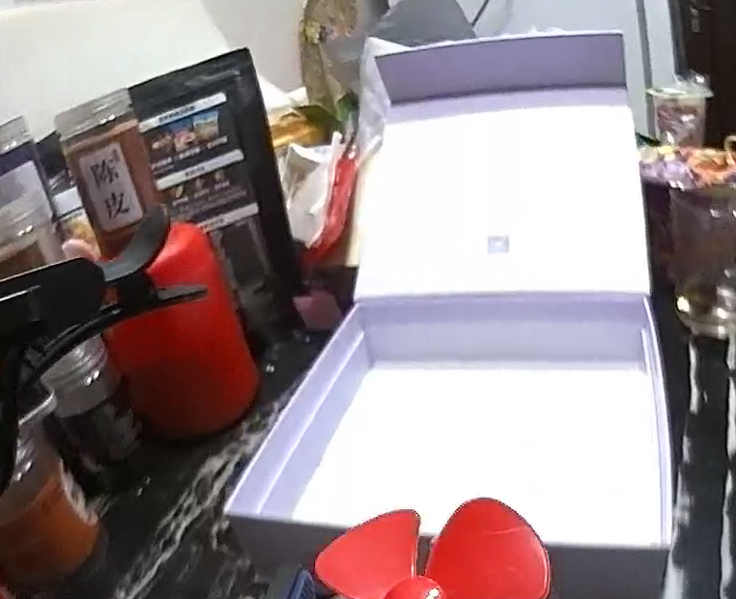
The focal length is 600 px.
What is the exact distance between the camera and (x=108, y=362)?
0.403m

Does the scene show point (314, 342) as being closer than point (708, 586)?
No

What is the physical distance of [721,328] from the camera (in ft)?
1.372

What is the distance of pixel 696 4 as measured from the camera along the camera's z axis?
289.1cm

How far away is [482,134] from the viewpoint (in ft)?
1.638

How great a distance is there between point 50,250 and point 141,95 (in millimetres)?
180

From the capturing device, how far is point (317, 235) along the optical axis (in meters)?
0.533

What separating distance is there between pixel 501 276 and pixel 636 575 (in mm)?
250

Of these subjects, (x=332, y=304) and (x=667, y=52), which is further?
(x=667, y=52)

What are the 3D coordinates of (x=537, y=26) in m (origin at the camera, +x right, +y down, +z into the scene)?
(0.284, -0.499, 0.953)

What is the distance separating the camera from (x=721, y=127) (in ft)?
10.418

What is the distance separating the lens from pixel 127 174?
0.393m

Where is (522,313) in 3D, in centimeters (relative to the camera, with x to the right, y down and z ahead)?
(11.0, 0.8, 41.9)

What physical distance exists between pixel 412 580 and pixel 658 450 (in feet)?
0.779

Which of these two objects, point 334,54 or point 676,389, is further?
point 334,54

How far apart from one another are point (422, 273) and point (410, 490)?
6.81 inches

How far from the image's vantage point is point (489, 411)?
1.297ft

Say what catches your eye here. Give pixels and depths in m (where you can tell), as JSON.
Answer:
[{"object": "bottle", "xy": [183, 342], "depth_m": 0.417}, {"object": "glass", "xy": [709, 256]}, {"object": "open box", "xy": [473, 382], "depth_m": 0.429}]
